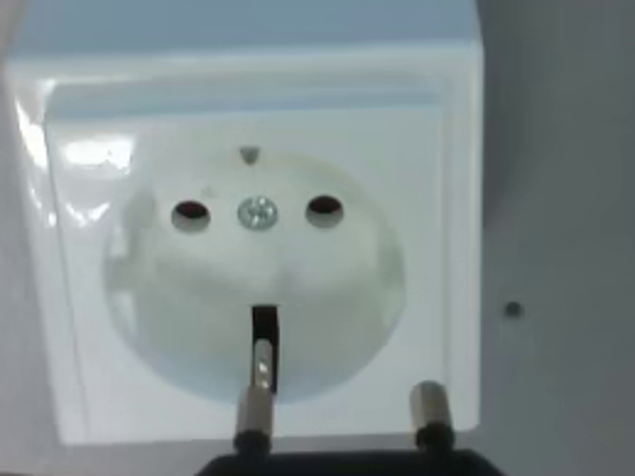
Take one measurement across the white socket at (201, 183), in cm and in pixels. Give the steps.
Real span: about 6.0 cm
Opposite edges: (22, 190), (480, 174)
Apparent span = sqrt((480 - 22)^2 + (190 - 174)^2) = 458 px
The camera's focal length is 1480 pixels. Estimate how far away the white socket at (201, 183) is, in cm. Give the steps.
Distance = focal length * real span / apparent span = 1480 * 6.0 / 458 = 19.4 cm
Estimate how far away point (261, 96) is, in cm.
18.7
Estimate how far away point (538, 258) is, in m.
0.254
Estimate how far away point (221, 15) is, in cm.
19.7
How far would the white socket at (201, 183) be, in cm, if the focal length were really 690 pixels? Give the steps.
Distance = focal length * real span / apparent span = 690 * 6.0 / 458 = 9.0 cm
